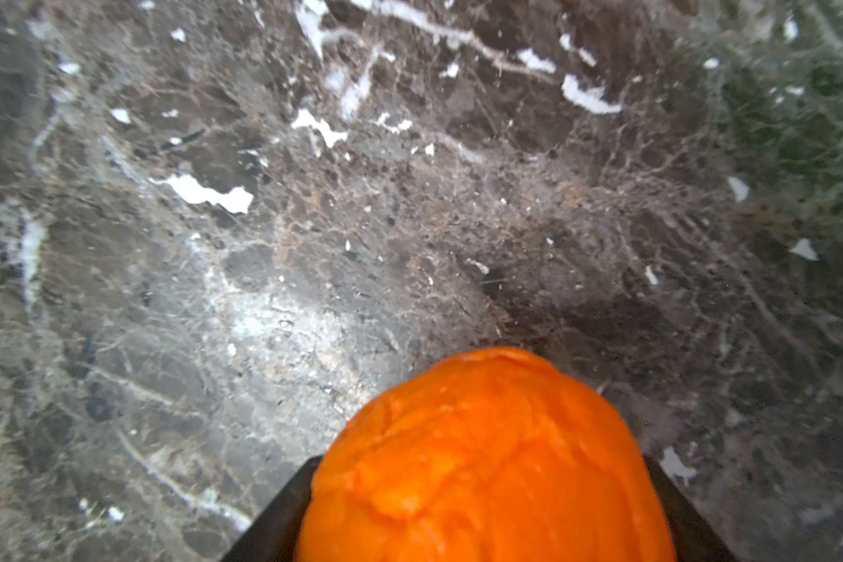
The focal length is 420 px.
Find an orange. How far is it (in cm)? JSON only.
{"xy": [485, 492], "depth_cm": 6.0}
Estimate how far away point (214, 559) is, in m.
0.067
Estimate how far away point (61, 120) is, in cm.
15.0
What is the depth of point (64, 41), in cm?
15.1
